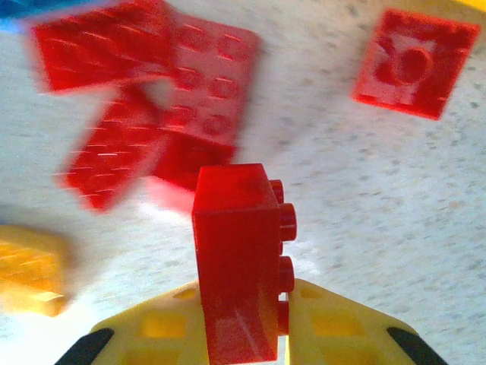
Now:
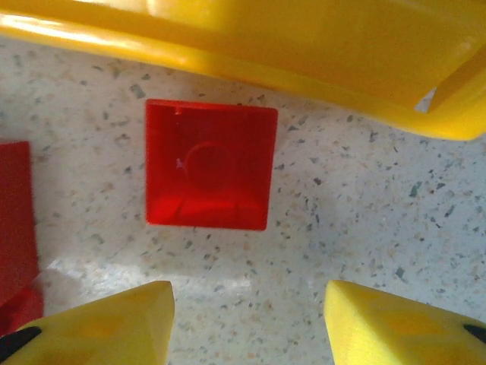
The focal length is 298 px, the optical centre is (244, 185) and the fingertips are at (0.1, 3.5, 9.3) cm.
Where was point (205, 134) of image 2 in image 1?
[416, 41]
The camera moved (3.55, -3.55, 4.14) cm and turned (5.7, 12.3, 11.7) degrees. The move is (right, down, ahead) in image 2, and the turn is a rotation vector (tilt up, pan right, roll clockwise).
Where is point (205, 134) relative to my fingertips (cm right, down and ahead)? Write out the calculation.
Same point in image 1: (416, 41)
Lens distortion: small
Without the rotation = (416, 41) rotated by (-5.7, -12.3, -11.7) degrees = (309, 64)
Shift in x = 309 - 205 = 104 px
Pixels from centre = 309 - 244 = 65 px
Depth = (focal length × move right - pixels from centre × move ahead) / shift = (298 × 3.55 - 65 × 4.14) / 104 = (1057.9 - 269.1) / 104 = 788.8 / 104 = 7.6 cm
Right of the camera = (x - centre x) × depth / focal length = (205 - 244) × 7.6 / 298 = -1.0 cm
Down from the camera = (y - centre y) × depth / focal length = (134 - 185) × 7.6 / 298 = -1.3 cm
From the fingertips = (right, down, depth) - fingertips = (-1.0, -1.3, 7.6) - (0.1, 3.5, 9.3) = (-1.1, -4.8, -1.7) cm
If I closed now, would that point be between the fingertips? no
